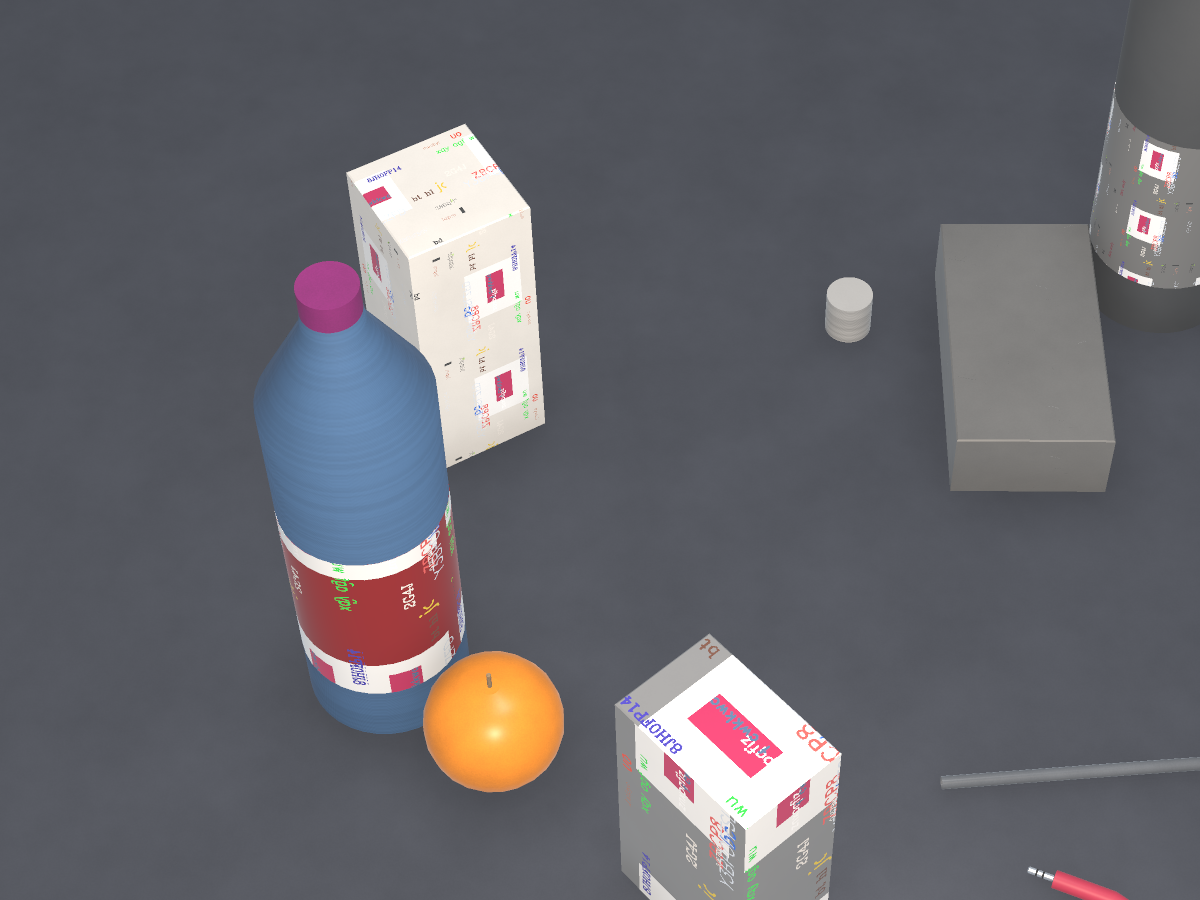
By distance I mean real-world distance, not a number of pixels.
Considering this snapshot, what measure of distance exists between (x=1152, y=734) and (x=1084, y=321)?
10.11 inches

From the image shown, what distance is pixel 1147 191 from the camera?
1.437 metres

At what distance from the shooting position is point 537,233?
158.7cm

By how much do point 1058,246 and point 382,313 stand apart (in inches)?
16.01

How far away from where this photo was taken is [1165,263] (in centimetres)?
147.4

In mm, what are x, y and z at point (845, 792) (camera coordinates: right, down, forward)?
(129, 181, 1329)

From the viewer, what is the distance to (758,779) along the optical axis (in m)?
1.151

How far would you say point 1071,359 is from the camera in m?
1.449

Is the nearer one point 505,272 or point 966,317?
point 505,272

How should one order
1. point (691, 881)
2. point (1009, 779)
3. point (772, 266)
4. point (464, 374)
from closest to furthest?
point (691, 881), point (1009, 779), point (464, 374), point (772, 266)

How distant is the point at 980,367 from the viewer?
1.447m

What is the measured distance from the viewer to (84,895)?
4.277 feet

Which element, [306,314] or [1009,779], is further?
[1009,779]

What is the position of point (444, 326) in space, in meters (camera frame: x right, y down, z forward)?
(-0.085, -0.068, 1.380)

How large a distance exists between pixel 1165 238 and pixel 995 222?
0.486 ft

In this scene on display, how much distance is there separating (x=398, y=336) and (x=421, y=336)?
180 millimetres

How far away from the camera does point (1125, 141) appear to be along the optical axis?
4.685ft
